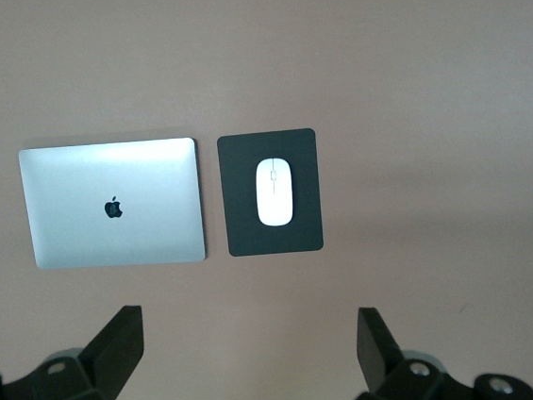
If the silver laptop and the mouse got mixed up and traded places, where would the silver laptop sit relative to the mouse afterward, right or left?
=> right
After the wrist spins the camera 360 degrees about its viewing axis, where does the silver laptop appear, left or right?
=> left
Someone mistakenly called the bigger of these two the smaller one. Which did they call smaller, the mouse or the silver laptop?
=> the silver laptop
